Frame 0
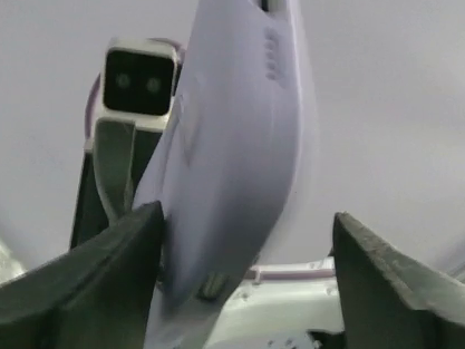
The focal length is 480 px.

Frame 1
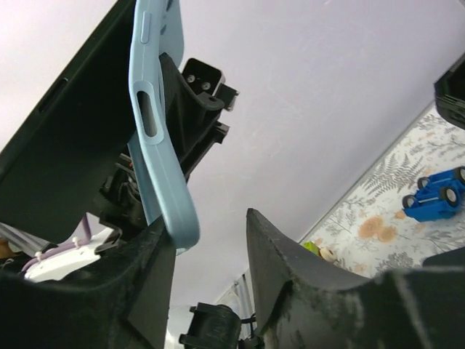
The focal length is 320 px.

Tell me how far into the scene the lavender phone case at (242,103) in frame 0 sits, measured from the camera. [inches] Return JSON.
{"estimate_in": 4}
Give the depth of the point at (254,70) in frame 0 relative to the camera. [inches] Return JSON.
{"estimate_in": 4}
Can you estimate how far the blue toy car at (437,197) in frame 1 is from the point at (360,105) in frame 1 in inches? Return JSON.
{"estimate_in": 14}
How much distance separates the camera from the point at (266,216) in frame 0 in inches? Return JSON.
{"estimate_in": 4}
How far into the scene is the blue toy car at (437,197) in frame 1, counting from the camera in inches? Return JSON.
{"estimate_in": 16}
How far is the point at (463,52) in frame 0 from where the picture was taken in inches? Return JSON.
{"estimate_in": 31}
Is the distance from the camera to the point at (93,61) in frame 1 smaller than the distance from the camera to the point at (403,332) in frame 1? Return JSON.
{"estimate": false}
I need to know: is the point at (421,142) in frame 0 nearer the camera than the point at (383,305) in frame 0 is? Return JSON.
{"estimate": false}
